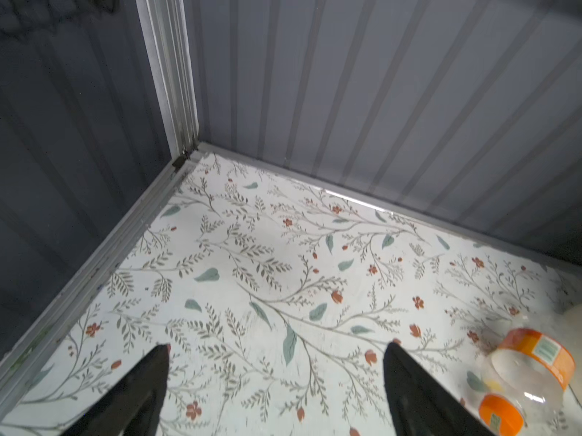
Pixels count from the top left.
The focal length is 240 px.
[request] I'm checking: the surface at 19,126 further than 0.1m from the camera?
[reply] yep
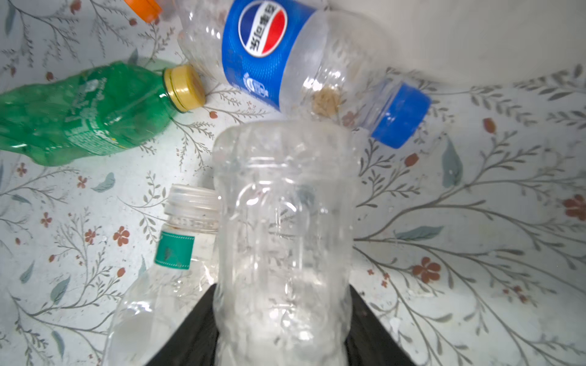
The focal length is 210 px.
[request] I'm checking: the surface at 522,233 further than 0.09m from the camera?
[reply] yep
